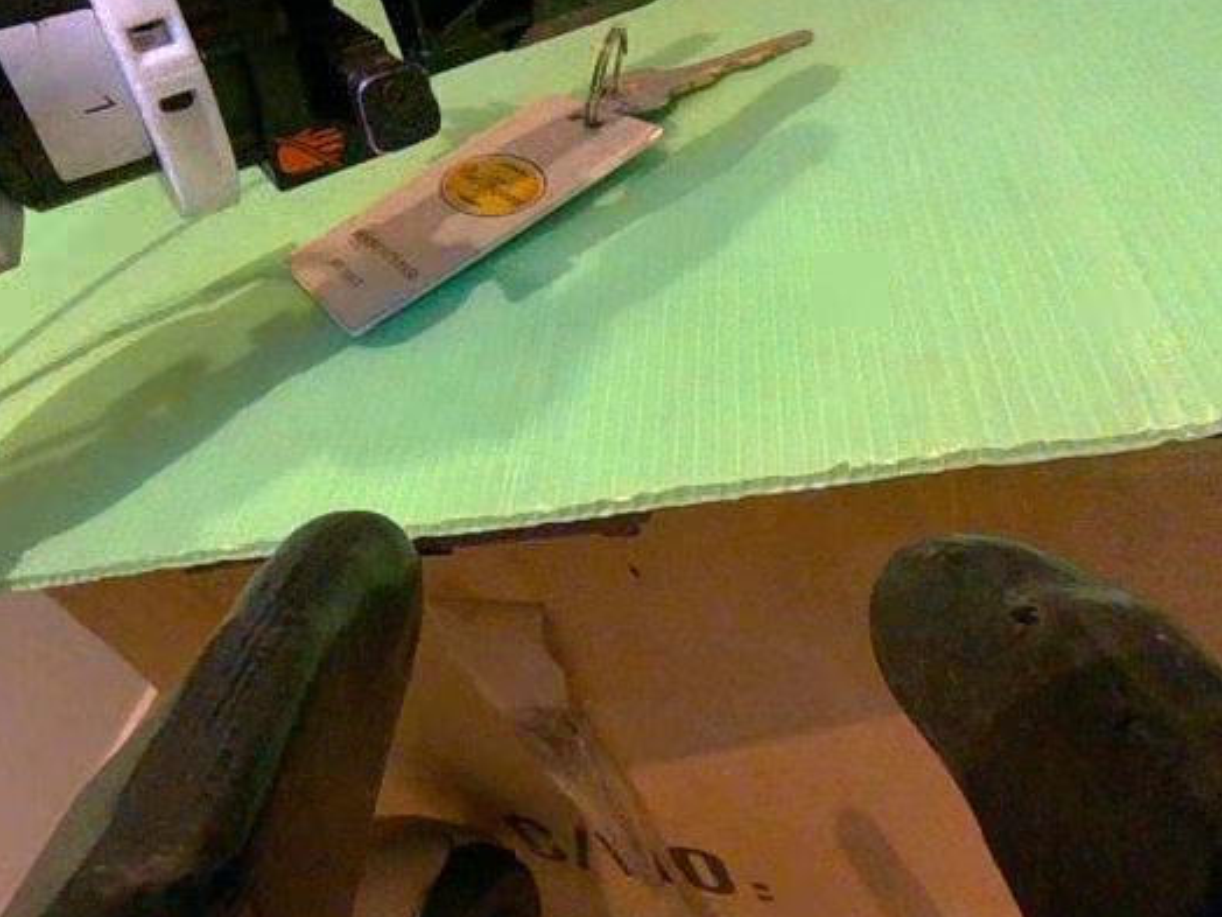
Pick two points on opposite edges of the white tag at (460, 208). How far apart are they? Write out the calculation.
Physical span ≈ 7.8 cm
Edge pixels: (316, 300), (588, 128)
Apparent span = √((588 - 316)² + (300 - 128)²) = 322 px
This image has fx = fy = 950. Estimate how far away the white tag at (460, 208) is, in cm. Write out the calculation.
Distance = focal length · physical span / apparent span = 950 · 7.8 / 322 = 23.0 cm
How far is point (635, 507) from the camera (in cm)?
14.9
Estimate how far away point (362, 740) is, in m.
0.084
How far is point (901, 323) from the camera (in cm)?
15.5
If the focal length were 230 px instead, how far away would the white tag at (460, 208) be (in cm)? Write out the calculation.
Distance = focal length · physical span / apparent span = 230 · 7.8 / 322 = 5.6 cm
